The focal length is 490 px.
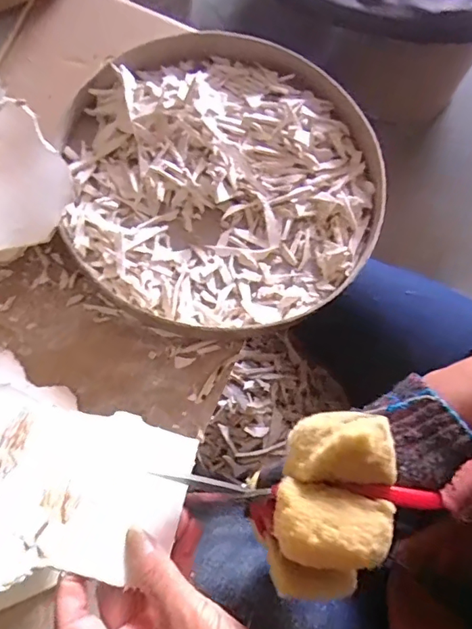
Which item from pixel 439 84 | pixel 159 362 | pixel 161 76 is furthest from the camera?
pixel 439 84

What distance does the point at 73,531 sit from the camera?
28.1 cm

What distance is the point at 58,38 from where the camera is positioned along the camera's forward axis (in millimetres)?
512

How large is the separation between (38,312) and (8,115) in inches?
6.47

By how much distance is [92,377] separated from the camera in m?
0.416

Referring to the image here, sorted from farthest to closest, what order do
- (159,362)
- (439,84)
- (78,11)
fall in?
(439,84)
(78,11)
(159,362)

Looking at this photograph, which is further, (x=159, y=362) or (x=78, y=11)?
(x=78, y=11)

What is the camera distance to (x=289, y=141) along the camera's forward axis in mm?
465

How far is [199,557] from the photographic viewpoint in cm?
42.0

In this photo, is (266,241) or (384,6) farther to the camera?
(384,6)

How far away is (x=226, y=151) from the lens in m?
0.445

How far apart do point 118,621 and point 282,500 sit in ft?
0.387

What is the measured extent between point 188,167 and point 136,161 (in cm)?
5.0

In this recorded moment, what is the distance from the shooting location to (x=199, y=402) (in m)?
0.425

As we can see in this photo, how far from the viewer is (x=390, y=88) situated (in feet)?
3.082

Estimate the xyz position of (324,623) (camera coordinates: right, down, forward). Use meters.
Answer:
(0.068, 0.239, 0.387)

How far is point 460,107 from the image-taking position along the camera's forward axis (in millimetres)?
974

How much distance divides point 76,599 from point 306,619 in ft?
0.670

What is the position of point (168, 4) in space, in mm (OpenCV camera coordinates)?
(-147, -679, 1043)

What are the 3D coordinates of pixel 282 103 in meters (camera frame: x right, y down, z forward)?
(0.046, -0.207, 0.476)

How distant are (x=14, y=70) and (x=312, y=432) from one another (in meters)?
0.475

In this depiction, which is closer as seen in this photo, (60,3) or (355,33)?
(60,3)
